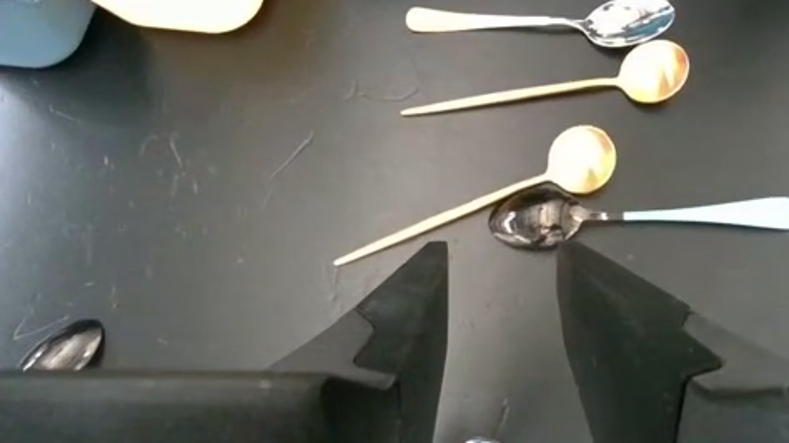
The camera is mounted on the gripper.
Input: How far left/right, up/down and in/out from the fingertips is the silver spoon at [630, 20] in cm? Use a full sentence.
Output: From the current fingertip position, the silver spoon at [630, 20] is reached by moving 9.9 cm to the right, 2.8 cm up and 24.5 cm forward.
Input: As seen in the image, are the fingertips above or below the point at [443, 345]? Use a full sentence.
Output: In the image, the fingertips are above the point at [443, 345].
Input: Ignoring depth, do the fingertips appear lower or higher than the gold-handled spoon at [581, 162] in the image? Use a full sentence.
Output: In the image, the fingertips appear lower than the gold-handled spoon at [581, 162].
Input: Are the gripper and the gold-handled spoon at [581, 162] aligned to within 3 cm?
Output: no
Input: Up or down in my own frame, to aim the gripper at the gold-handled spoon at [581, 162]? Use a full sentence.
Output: For pointing at the gold-handled spoon at [581, 162], the required vertical shift in the end effector's frame is down.
